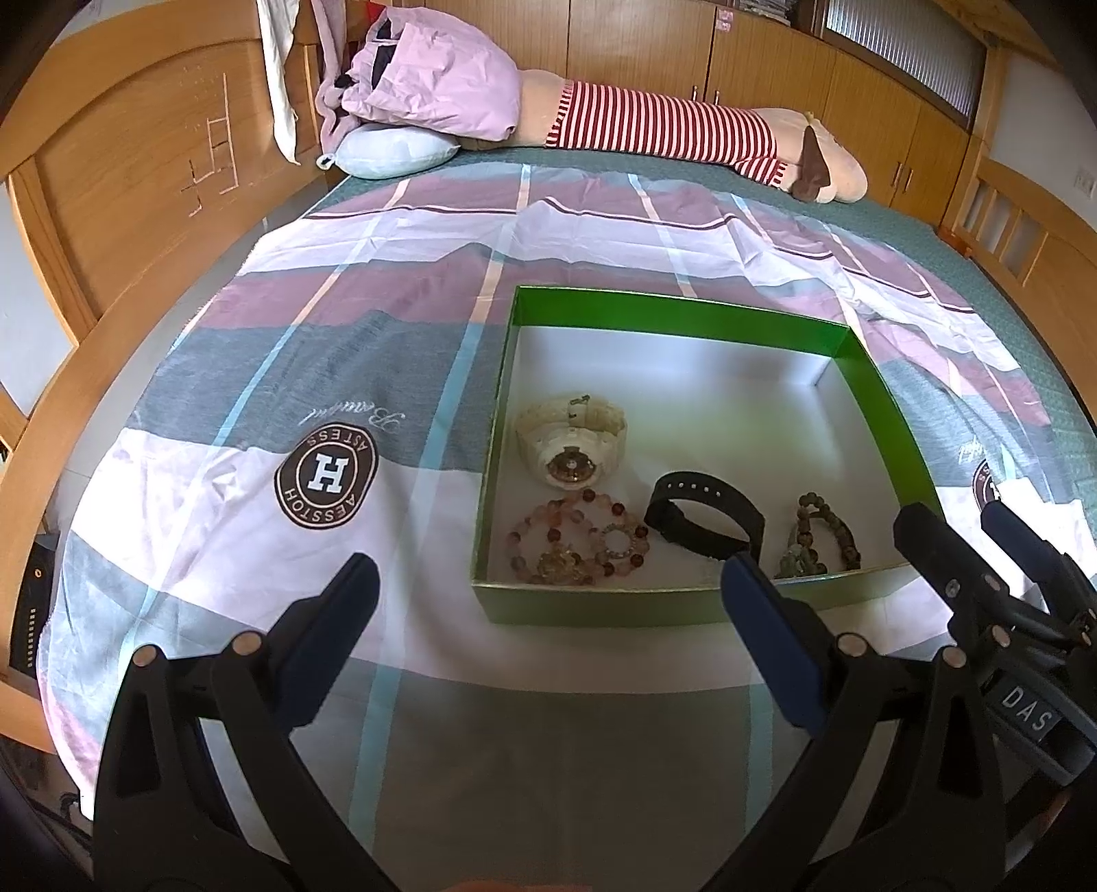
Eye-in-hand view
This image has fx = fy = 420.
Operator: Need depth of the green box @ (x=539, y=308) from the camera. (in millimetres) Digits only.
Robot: 295
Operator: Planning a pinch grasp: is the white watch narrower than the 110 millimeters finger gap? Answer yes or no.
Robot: yes
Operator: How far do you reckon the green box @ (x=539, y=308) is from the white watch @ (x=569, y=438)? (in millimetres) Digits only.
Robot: 110
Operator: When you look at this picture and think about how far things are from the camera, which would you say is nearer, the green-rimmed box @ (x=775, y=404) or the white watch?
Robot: white watch
